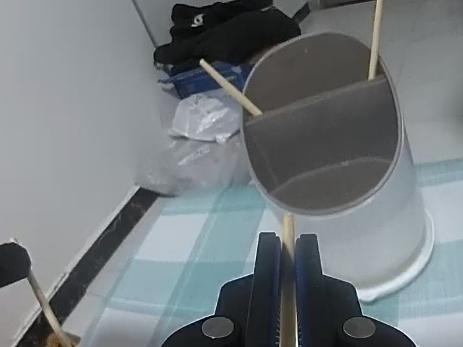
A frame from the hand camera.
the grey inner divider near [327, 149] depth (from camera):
29 centimetres
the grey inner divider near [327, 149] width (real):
10 centimetres
